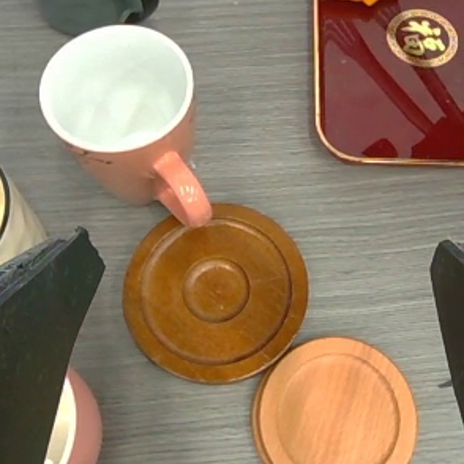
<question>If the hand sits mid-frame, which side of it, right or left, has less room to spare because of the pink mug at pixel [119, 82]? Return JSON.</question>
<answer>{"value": "left"}</answer>
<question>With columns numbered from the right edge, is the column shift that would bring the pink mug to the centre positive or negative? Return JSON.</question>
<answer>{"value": "negative"}</answer>
